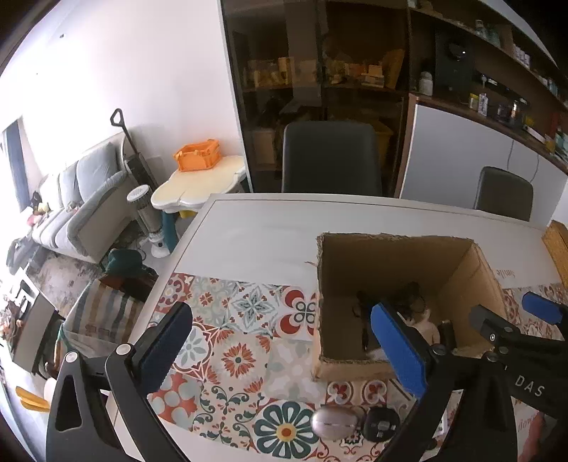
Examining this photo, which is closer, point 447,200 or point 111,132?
point 447,200

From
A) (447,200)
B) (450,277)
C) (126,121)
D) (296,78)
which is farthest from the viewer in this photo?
(126,121)

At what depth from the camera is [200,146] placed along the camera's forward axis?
1.36 meters

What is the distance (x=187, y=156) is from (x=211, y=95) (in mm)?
453

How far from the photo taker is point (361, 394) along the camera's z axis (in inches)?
9.36

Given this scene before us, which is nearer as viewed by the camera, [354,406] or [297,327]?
[354,406]

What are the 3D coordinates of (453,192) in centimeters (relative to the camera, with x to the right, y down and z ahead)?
(89.7, -25.8, 86.2)

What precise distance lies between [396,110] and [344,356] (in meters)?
1.11

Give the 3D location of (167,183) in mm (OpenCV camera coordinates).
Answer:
(-765, -387, 1287)

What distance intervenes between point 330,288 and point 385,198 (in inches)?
14.06

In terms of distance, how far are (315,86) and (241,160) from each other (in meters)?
0.72

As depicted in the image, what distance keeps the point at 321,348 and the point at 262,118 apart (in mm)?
1116

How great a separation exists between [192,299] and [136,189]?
1285 mm

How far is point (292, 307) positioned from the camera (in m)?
0.35

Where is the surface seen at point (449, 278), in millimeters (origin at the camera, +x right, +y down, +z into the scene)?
(272, 59, 274)

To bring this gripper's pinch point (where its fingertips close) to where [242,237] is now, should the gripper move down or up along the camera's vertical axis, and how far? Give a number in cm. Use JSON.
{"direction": "up", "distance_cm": 4.3}

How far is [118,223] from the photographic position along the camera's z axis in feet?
4.92

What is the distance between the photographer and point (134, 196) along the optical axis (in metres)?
1.19

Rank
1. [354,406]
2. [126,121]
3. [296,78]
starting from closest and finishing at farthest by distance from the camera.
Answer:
1. [354,406]
2. [296,78]
3. [126,121]

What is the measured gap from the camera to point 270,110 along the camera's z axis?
966mm

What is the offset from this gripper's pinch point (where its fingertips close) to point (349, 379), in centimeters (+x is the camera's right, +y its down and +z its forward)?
(8.9, 14.4, 10.3)

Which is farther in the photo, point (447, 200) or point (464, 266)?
point (447, 200)

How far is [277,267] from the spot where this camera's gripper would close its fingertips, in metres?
0.29

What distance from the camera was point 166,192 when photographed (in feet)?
3.98

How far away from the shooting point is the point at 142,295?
435 mm

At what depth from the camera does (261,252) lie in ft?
1.47

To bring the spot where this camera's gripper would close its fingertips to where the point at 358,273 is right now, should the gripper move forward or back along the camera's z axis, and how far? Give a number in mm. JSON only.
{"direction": "forward", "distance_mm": 158}
